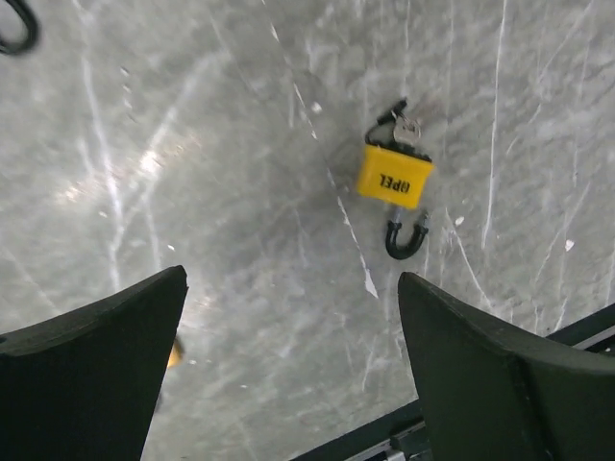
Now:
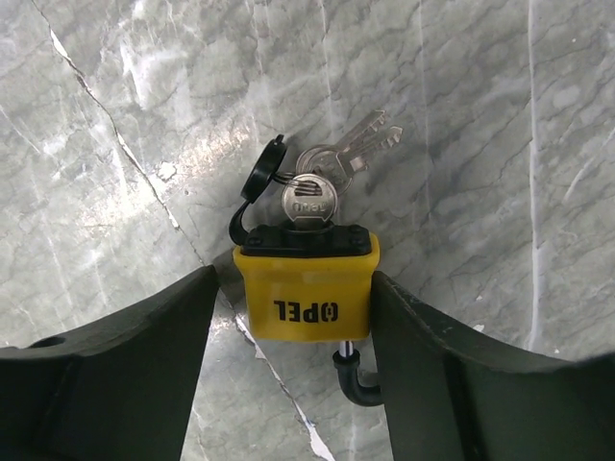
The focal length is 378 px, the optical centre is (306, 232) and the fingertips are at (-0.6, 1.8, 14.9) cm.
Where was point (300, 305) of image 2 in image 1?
[392, 179]
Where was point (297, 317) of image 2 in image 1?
[389, 185]
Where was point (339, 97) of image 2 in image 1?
[408, 84]
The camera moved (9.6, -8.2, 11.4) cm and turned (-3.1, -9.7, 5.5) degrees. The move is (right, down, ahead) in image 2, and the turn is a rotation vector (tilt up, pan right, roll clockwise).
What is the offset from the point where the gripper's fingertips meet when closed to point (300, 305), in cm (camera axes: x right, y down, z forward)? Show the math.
In image 1: (392, 179)
Lens distortion: small
Without the rotation = (392, 179) rotated by (3.1, 9.7, -5.5) degrees = (457, 143)
Disparity in y = 143 − 305 = -162 px
Pixels from centre = 143 − 232 = -89 px
Depth = (focal length × move down − pixels from centre × move ahead) ÷ disparity = (378 × (-8.2) − (-89) × 11.4) ÷ (-162) = (-3099.6 − (-1014.6)) ÷ (-162) = -2085 ÷ (-162) = 12.9 cm
Right of the camera = (x − centre x) × depth ÷ focal length = (300 − 306) × 12.9 ÷ 378 = -0.2 cm
Down from the camera = (y − centre y) × depth ÷ focal length = (305 − 232) × 12.9 ÷ 378 = 2.5 cm
From the fingertips = (right, down, depth) − fingertips = (-0.2, 2.5, 12.9) − (-0.6, 1.8, 14.9) = (0.4, 0.7, -2.0) cm
If I closed now, would that point be between the fingertips? maybe
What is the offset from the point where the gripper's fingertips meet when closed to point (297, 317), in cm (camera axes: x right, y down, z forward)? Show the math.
In image 1: (389, 185)
Lens distortion: small
Without the rotation = (389, 185) rotated by (3.1, 9.7, -5.5) degrees = (454, 150)
Disparity in y = 150 − 317 = -167 px
Pixels from centre = 150 − 232 = -82 px
Depth = (focal length × move down − pixels from centre × move ahead) ÷ disparity = (378 × (-8.2) − (-82) × 11.4) ÷ (-167) = (-3099.6 − (-934.8)) ÷ (-167) = -2164.8 ÷ (-167) = 13.0 cm
Right of the camera = (x − centre x) × depth ÷ focal length = (297 − 306) × 13.0 ÷ 378 = -0.3 cm
Down from the camera = (y − centre y) × depth ÷ focal length = (317 − 232) × 13.0 ÷ 378 = 2.9 cm
From the fingertips = (right, down, depth) − fingertips = (-0.3, 2.9, 13.0) − (-0.6, 1.8, 14.9) = (0.3, 1.1, -1.9) cm
If I closed now, would that point be between the fingertips? yes
